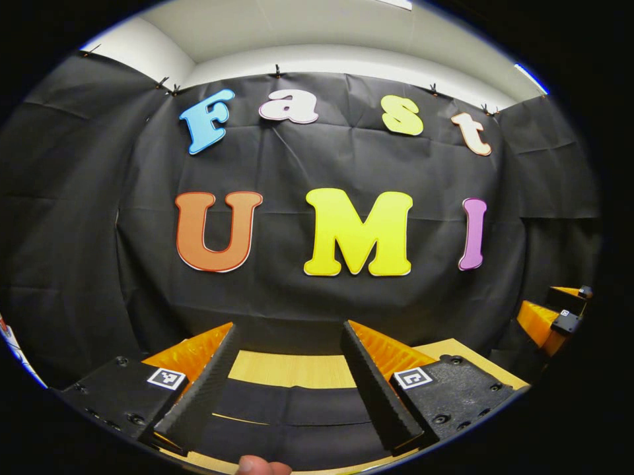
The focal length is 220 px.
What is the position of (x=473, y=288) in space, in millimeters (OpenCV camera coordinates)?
(678, 239, 699)

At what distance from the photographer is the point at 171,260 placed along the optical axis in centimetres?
61.4

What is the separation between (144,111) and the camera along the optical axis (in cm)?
58.0

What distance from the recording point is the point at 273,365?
0.544 meters

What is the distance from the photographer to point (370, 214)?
0.666m

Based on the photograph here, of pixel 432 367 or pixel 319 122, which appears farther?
pixel 319 122

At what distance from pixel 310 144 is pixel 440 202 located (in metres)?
0.541

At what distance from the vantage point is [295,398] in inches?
14.86

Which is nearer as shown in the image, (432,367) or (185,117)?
(432,367)

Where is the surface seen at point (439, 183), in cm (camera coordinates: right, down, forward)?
(49.0, -24.0, 71.3)

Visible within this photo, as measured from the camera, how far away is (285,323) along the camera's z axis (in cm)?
63.1

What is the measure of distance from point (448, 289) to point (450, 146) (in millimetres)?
697

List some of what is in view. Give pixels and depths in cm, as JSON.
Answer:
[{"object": "light wooden table", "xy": [286, 369], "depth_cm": 53.3}]

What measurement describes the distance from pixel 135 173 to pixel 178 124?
31.1 cm

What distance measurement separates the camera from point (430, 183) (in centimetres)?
70.7

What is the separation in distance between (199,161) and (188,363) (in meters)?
0.795

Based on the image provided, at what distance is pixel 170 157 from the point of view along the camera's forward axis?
631 millimetres
